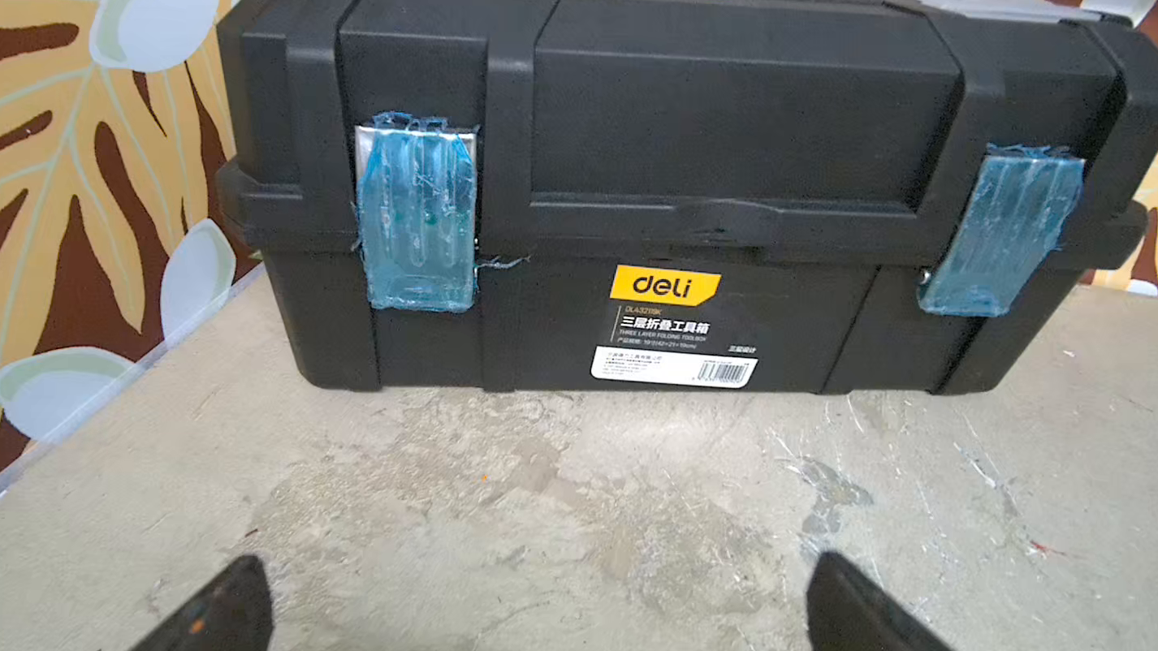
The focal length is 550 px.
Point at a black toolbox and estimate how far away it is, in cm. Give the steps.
Pixel: (736, 144)
Opposite edges: (222, 170), (1142, 175)
Span in pixels = sqrt((1142 - 222)**2 + (175 - 170)**2) = 920 px
Physical span ~ 38.6 cm
Depth = focal length * physical span / span in pixels = 550 * 38.6 / 920 = 23.1 cm
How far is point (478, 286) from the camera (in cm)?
23.9
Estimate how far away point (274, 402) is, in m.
0.280
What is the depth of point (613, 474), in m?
0.258
